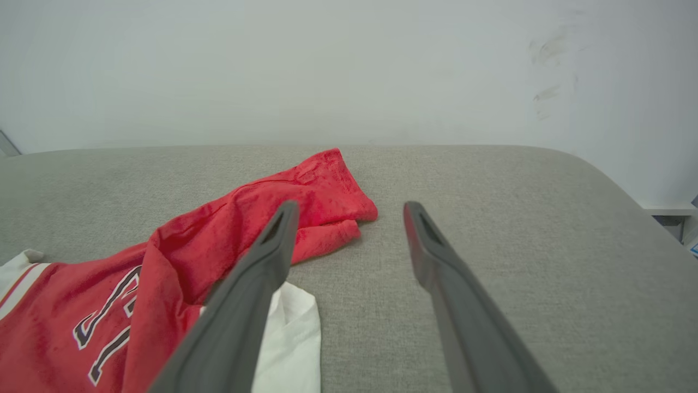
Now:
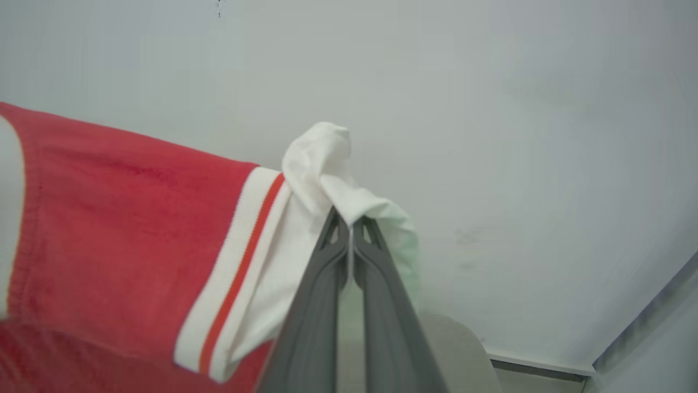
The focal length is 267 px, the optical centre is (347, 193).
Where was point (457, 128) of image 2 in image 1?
out of view
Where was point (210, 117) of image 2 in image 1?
out of view
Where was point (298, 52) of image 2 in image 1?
out of view
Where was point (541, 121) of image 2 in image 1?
out of view
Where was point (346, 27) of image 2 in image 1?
out of view
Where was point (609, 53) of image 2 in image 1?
out of view
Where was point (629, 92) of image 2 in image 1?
out of view
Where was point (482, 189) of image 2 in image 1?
out of view
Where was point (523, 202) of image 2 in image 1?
out of view
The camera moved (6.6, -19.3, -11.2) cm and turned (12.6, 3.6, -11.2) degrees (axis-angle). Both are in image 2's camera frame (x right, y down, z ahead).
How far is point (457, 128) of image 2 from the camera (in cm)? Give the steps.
Same point in image 1: out of view, so can't triangulate
Depth by eye ~ 55.7 cm
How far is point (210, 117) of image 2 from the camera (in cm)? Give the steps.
Same point in image 1: out of view, so can't triangulate
Depth by eye ~ 61.1 cm
